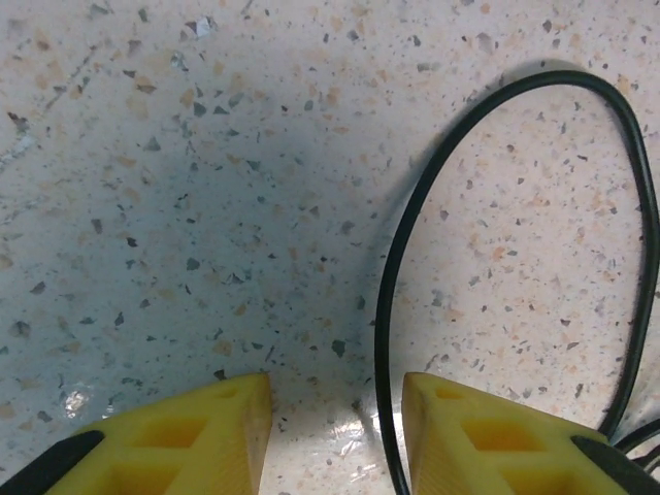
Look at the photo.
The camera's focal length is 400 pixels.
The spot at (315, 184) and the table @ (155, 206) sit about 3.4 cm from each other.
The table @ (155, 206) has a depth from the camera of 8.2 cm.
From the viewpoint of this photo, the spot at (474, 429) is 7.0 cm away.
